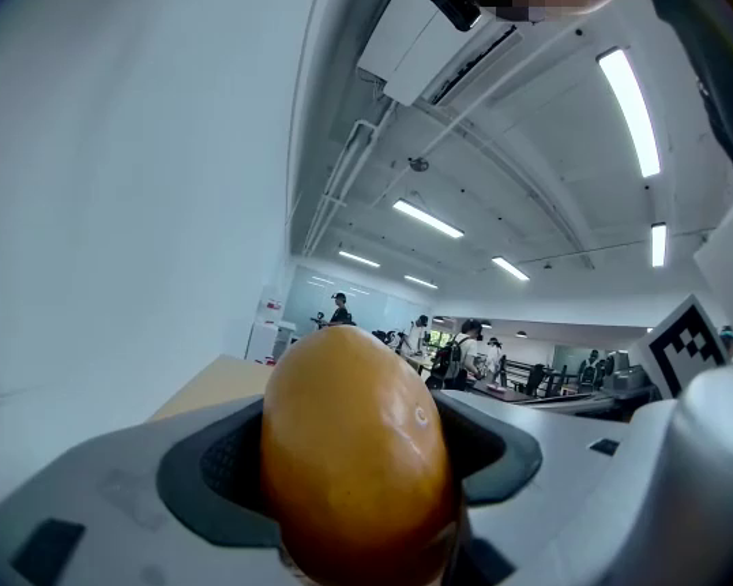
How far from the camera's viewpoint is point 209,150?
354mm

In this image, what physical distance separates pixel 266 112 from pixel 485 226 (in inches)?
167.70

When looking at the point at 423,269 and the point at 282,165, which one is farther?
the point at 423,269

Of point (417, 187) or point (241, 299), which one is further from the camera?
point (417, 187)

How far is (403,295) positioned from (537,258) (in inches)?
135.76

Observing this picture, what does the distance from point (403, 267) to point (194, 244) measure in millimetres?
5394

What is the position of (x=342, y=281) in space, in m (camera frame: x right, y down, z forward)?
(-0.613, -0.300, 5.263)

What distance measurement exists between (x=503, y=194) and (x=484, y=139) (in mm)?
1370

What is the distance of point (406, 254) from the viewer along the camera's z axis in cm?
566.5

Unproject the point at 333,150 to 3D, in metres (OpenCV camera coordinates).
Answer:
(-0.454, -2.054, 2.590)

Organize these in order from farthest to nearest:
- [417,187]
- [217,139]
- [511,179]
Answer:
[417,187] > [511,179] > [217,139]

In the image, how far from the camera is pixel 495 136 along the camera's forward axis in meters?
1.65

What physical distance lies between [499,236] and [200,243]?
15.830 feet

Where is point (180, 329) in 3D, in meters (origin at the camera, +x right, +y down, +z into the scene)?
(-0.568, 0.111, 0.487)

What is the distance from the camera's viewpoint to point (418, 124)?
199.6cm

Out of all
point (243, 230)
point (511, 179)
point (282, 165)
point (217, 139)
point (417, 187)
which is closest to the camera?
point (217, 139)

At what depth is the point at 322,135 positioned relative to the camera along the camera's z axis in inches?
85.84

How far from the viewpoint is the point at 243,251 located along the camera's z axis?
38.90 inches

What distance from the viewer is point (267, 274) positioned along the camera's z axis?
89.47 inches

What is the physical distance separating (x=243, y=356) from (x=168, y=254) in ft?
6.38

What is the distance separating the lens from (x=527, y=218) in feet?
9.92

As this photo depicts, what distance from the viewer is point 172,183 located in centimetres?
27.8

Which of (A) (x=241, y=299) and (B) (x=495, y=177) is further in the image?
(B) (x=495, y=177)
